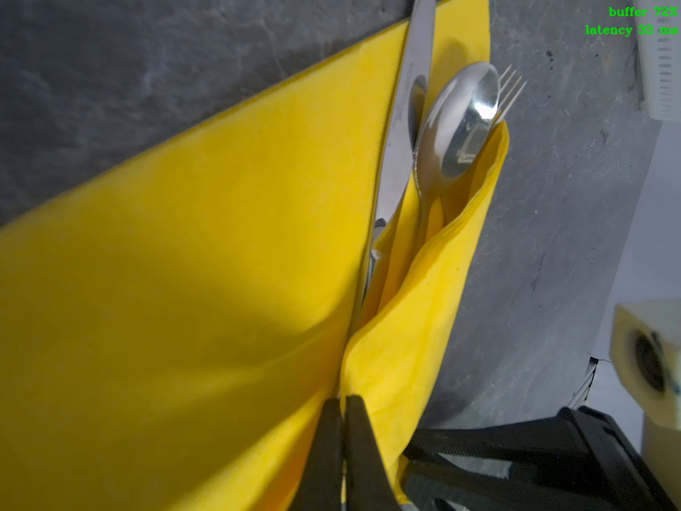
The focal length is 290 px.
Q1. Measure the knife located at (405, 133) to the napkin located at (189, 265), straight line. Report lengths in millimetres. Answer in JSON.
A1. {"answer_mm": 78}

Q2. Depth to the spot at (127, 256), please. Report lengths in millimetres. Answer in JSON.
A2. {"answer_mm": 60}

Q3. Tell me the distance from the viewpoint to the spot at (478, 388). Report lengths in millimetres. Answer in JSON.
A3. {"answer_mm": 209}

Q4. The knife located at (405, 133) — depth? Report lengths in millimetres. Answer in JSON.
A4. {"answer_mm": 99}

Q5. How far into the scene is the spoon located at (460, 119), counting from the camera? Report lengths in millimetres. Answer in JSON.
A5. {"answer_mm": 96}

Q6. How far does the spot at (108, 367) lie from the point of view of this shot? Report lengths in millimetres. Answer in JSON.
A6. {"answer_mm": 63}

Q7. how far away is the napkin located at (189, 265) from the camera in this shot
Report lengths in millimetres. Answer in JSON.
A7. {"answer_mm": 68}

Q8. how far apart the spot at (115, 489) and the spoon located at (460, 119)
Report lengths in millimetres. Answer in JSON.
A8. {"answer_mm": 137}

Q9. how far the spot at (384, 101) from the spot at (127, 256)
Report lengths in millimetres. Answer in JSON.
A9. {"answer_mm": 81}

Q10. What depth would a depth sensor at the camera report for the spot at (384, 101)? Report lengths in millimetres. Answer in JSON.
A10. {"answer_mm": 91}

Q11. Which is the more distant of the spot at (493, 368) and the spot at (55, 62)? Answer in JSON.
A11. {"answer": "spot at (493, 368)"}

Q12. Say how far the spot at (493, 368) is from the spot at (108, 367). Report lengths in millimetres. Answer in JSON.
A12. {"answer_mm": 235}

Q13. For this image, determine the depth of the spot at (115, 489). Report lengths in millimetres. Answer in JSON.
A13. {"answer_mm": 69}

